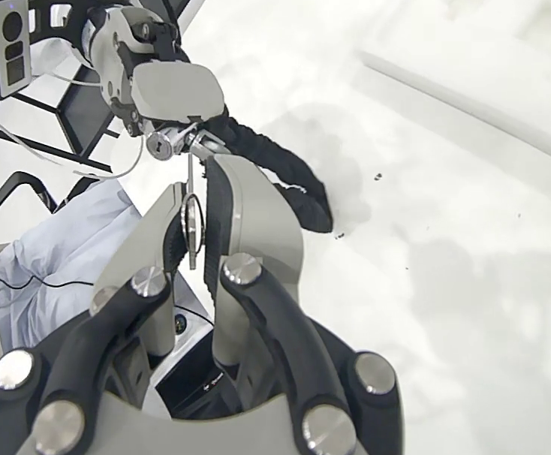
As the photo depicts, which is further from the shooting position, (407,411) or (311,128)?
(311,128)

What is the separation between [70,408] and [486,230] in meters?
0.410

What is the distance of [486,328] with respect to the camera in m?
0.379

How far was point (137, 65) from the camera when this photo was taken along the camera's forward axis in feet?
0.697

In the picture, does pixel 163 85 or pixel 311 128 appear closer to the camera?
pixel 163 85

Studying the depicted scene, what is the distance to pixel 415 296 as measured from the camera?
1.348 ft

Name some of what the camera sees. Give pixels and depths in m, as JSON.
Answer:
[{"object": "white foam tray", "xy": [549, 47], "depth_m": 0.351}, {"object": "key", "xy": [190, 222], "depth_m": 0.115}]

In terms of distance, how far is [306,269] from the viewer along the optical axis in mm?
470

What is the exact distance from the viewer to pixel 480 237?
1.277 ft

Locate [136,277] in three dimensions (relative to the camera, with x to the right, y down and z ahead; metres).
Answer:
(-0.033, 0.012, 0.081)

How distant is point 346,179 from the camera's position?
460 mm

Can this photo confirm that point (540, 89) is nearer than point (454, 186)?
Yes

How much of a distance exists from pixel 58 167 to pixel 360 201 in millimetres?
2092

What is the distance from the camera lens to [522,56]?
0.358 meters

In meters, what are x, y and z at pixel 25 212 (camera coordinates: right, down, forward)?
(-1.604, -0.082, 2.064)

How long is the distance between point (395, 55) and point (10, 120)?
3064 millimetres

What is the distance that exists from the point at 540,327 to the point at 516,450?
109mm

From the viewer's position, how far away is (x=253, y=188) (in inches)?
4.31
